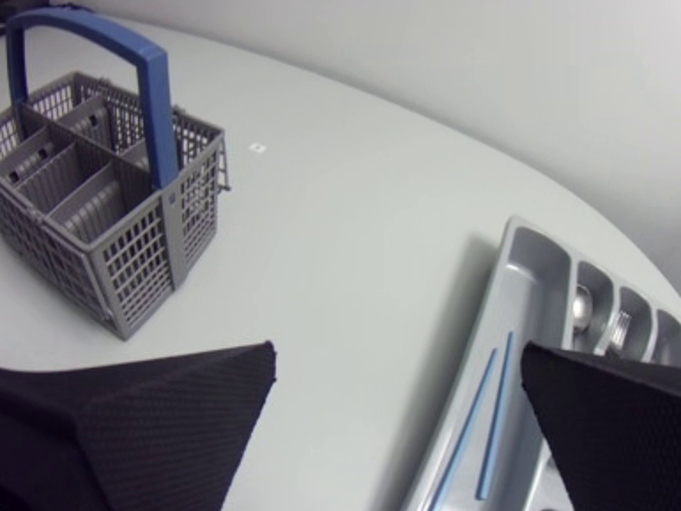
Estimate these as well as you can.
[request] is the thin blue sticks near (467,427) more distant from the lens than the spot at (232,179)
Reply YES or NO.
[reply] NO.
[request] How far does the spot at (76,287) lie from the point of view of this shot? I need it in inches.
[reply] 10 in.
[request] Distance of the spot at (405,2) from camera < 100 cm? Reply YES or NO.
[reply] YES.
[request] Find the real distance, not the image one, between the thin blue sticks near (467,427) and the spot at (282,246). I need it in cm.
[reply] 24 cm.
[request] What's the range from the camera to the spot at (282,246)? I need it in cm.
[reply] 39 cm.
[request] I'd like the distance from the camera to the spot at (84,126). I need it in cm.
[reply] 32 cm.
